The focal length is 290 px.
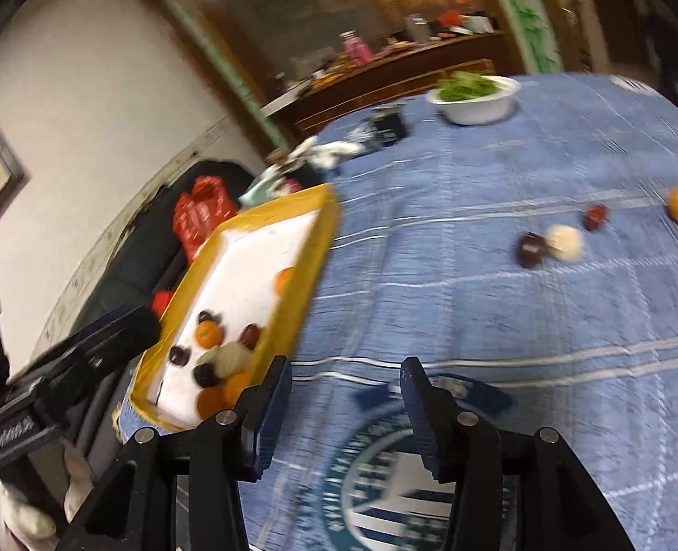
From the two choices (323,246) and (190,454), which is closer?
(190,454)

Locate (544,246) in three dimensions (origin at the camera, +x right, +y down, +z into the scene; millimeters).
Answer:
(146, -22, 165)

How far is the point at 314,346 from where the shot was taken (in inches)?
9.34

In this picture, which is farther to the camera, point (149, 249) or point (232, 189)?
point (232, 189)

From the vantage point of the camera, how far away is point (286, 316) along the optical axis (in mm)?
240

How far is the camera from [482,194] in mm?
254

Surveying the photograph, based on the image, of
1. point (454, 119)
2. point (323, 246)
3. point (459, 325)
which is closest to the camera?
point (459, 325)

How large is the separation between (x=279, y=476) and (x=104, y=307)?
116.4 centimetres

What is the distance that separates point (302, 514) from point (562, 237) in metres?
0.265

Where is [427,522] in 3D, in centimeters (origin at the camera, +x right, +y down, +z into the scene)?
(4.8, 13.4, 10.6)

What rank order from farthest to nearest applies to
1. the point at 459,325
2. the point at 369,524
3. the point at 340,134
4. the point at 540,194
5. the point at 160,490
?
the point at 340,134, the point at 540,194, the point at 459,325, the point at 369,524, the point at 160,490

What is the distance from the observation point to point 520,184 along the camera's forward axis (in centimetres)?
23.6

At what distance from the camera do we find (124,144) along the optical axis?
3.604 feet

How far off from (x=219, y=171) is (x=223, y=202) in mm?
612

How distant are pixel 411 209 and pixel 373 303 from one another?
0.119 metres

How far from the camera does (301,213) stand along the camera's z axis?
390 millimetres

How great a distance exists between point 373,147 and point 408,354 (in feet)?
1.196

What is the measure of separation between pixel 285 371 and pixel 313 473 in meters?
0.104

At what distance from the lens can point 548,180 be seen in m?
0.220

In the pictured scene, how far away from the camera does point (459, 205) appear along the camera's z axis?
25.8 centimetres

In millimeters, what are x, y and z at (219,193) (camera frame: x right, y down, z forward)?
(-389, -270, 847)

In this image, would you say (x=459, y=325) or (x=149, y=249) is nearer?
(x=459, y=325)

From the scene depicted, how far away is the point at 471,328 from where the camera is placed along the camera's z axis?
0.579 feet
